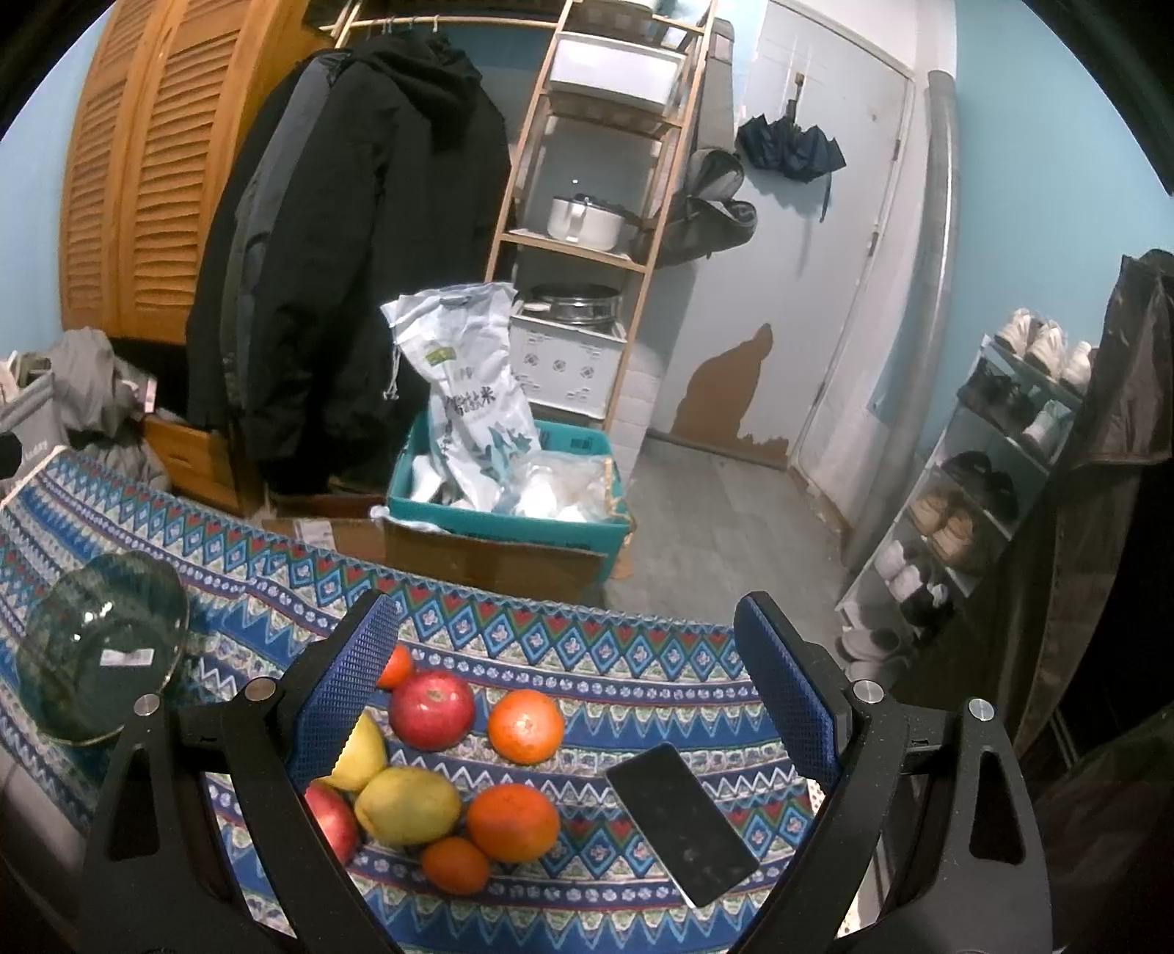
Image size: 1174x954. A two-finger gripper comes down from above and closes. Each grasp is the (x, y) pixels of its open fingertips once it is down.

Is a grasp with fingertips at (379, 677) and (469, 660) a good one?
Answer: No

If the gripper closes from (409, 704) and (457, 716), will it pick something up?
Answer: No

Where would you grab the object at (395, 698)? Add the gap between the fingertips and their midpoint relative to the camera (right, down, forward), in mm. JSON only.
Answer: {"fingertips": [[384, 696], [483, 723]], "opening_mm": 86, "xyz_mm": [-111, 195, 326]}

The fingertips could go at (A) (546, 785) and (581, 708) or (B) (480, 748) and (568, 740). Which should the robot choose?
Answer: B

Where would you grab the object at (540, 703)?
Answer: [[500, 690], [555, 769]]

